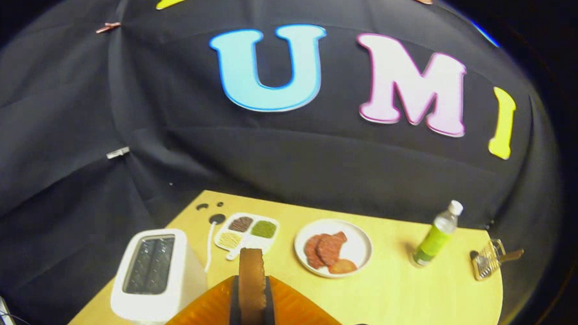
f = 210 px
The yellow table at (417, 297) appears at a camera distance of 0.328m.
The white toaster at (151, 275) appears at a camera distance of 0.228m.
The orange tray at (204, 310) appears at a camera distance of 0.074m.
